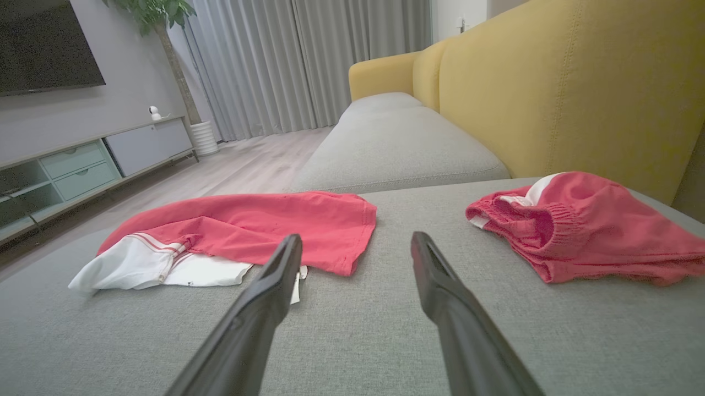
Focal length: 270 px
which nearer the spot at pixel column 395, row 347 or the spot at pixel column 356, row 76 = The spot at pixel column 395, row 347.
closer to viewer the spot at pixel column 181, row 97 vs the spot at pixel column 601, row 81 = The spot at pixel column 601, row 81.
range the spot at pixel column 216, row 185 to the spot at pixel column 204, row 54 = 2.54 m.
